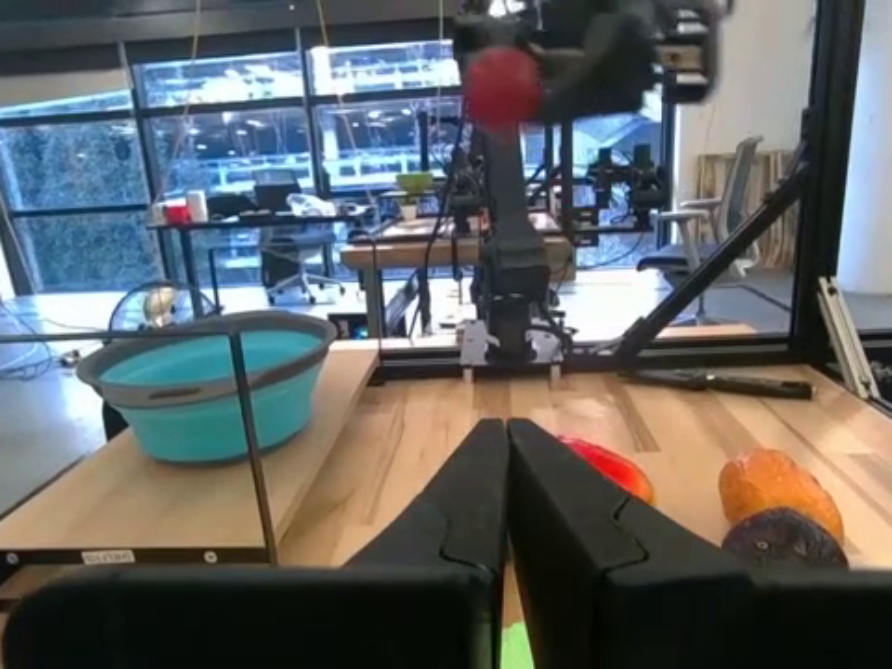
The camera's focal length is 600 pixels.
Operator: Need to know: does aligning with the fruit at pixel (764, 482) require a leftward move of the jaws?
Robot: no
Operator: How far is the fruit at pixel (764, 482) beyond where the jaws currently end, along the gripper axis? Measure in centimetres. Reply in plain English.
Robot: In the gripper's forward direction, the gap from the tips to the fruit at pixel (764, 482) measures 23.9 centimetres.
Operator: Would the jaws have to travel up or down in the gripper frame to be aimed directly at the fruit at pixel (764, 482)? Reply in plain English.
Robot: For pointing at the fruit at pixel (764, 482), the required vertical shift in gripper coordinates is down.
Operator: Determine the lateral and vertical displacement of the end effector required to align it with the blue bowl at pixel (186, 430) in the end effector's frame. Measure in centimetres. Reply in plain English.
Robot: To center the blue bowl at pixel (186, 430) on the tool axis, the gripper moves 20.2 centimetres left and 14.9 centimetres down.
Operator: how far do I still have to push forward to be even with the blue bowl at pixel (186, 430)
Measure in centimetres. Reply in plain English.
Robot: In the pointing direction, the distance still to close between the jaws and the blue bowl at pixel (186, 430) is 27.9 centimetres.
